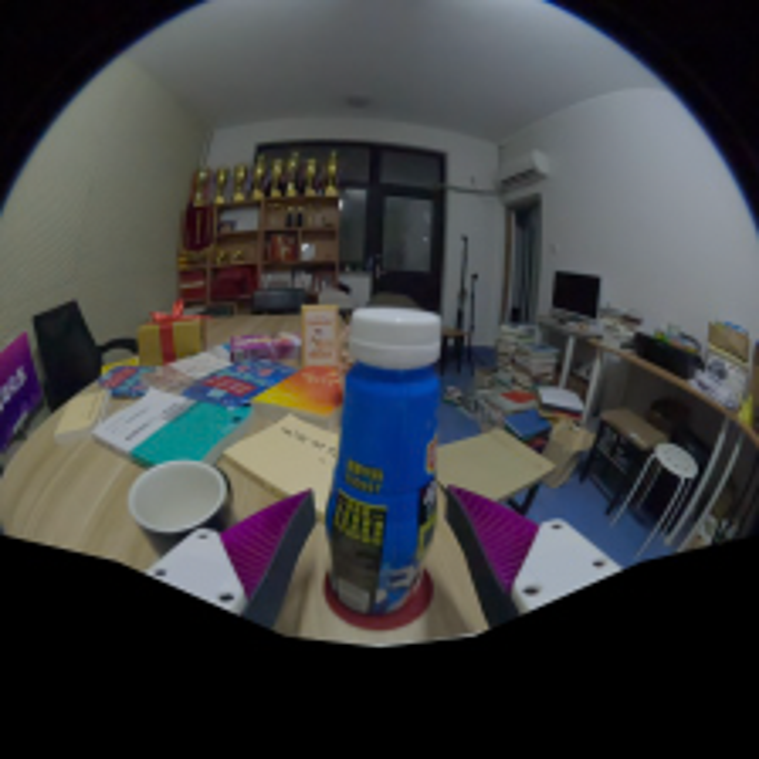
Prompt: Any idea how wide the blue bottle is (centimeters)? Answer in JSON.
Response: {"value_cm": 4.2}

Prompt: Is the monitor at (577, 296) nearer to the camera than the blue bottle, or the other way round? Answer in JSON.
Response: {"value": "blue bottle"}

